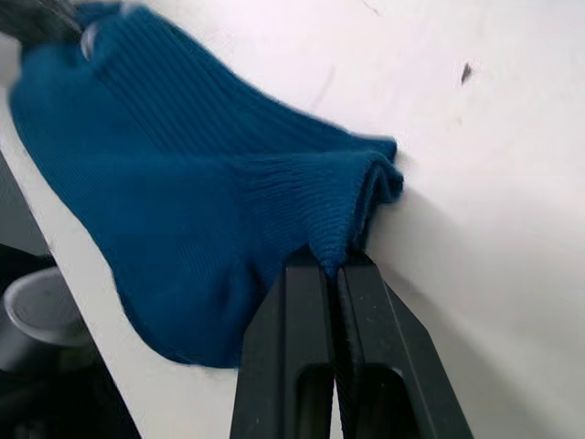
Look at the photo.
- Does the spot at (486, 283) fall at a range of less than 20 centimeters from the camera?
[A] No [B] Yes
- [B]
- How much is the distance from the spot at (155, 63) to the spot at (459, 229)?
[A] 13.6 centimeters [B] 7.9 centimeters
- [A]
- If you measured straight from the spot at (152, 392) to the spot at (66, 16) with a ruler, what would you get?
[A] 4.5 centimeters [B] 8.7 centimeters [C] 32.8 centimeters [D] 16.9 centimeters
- [D]
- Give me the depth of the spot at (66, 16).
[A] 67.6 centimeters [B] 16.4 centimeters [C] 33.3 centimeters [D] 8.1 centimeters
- [B]
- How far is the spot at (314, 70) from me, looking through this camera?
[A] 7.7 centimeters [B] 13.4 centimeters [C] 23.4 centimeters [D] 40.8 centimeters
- [B]
